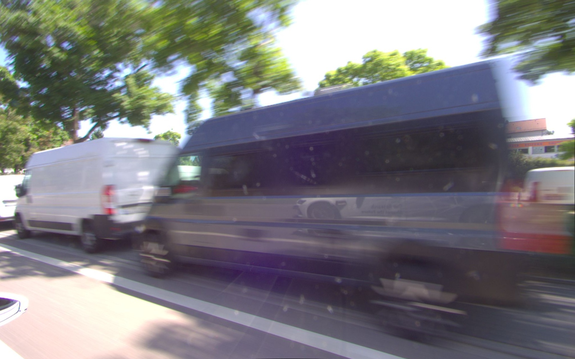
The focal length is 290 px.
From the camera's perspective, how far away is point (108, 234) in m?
6.19

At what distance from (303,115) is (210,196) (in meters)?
1.71

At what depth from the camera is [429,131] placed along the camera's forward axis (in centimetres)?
271

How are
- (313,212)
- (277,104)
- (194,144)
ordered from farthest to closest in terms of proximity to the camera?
1. (194,144)
2. (277,104)
3. (313,212)

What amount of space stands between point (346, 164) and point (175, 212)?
9.33 ft

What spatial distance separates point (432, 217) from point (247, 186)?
2.20 meters

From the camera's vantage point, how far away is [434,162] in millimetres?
2692

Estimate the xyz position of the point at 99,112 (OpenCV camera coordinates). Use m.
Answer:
(-8.11, -3.00, 12.64)

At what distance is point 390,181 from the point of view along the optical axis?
2.81 meters

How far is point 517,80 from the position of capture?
2368 mm

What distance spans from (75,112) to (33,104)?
230 centimetres

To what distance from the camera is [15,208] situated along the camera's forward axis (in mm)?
8812

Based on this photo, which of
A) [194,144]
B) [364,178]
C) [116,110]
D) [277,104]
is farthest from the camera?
[116,110]

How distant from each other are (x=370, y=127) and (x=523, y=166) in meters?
1.28

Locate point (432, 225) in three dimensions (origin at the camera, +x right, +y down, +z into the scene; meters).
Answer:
(1.32, 0.35, 2.68)

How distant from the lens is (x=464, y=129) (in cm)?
254

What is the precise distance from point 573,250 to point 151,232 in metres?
6.62

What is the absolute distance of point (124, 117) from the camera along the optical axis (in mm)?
13070

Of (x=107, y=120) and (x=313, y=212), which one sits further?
(x=107, y=120)

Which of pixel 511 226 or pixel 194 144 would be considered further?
pixel 194 144

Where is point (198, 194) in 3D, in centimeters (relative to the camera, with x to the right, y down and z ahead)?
(-128, 13, 423)

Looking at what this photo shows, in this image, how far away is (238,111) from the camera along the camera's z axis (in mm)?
3903

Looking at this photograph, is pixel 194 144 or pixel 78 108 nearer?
pixel 194 144
